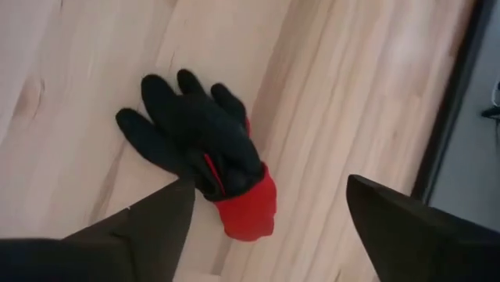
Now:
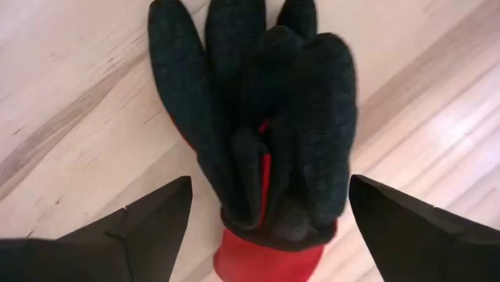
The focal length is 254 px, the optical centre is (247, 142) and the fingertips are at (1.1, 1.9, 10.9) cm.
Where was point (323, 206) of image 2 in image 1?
[246, 162]
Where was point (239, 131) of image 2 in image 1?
[188, 151]
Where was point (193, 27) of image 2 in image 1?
[140, 116]
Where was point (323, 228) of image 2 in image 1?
[255, 173]
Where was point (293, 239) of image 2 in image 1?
[240, 186]
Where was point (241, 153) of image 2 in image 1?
[194, 161]
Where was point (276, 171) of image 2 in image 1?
[216, 160]
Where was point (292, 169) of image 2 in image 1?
[221, 154]
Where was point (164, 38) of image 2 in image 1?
[130, 128]
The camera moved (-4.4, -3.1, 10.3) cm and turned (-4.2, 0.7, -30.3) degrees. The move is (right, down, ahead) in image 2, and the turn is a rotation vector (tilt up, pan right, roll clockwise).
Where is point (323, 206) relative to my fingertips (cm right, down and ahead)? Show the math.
Match in image 1: (246, 162)
Lens distortion: small
With the camera's turn undone = (246, 162) rotated by (4.2, -0.7, 30.3) degrees = (238, 140)
Parallax in x = 238 - 323 = -85 px
Pixels from centre = 238 - 247 = -9 px
Depth = (focal length * move right - pixels from centre * move ahead) / parallax = (254 * (-4.4) - (-9) * 10.3) / (-85) = (-1117.6 - (-92.7)) / (-85) = -1024.9 / (-85) = 12.1 cm
Right of the camera = (x - centre x) * depth / focal length = (323 - 247) * 12.1 / 254 = 3.6 cm
Down from the camera = (y - centre y) * depth / focal length = (206 - 142) * 12.1 / 254 = 3.0 cm
From the fingertips = (right, down, depth) - fingertips = (3.6, 3.0, 12.1) - (1.1, 1.9, 10.9) = (2.5, 1.1, 1.2) cm
Between the fingers? maybe
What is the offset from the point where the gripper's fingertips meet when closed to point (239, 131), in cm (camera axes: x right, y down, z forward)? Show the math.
Match in image 1: (188, 151)
Lens distortion: small
With the camera's turn undone = (188, 151) rotated by (4.2, -0.7, 30.3) degrees = (193, 101)
Parallax in x = 193 - 239 = -46 px
Pixels from centre = 193 - 247 = -54 px
Depth = (focal length * move right - pixels from centre * move ahead) / parallax = (254 * (-4.4) - (-54) * 10.3) / (-46) = (-1117.6 - (-556.2)) / (-46) = -561.4 / (-46) = 12.2 cm
Right of the camera = (x - centre x) * depth / focal length = (239 - 247) * 12.2 / 254 = -0.4 cm
Down from the camera = (y - centre y) * depth / focal length = (131 - 142) * 12.2 / 254 = -0.5 cm
From the fingertips = (right, down, depth) - fingertips = (-0.4, -0.5, 12.2) - (1.1, 1.9, 10.9) = (-1.5, -2.4, 1.3) cm
Between the fingers? no
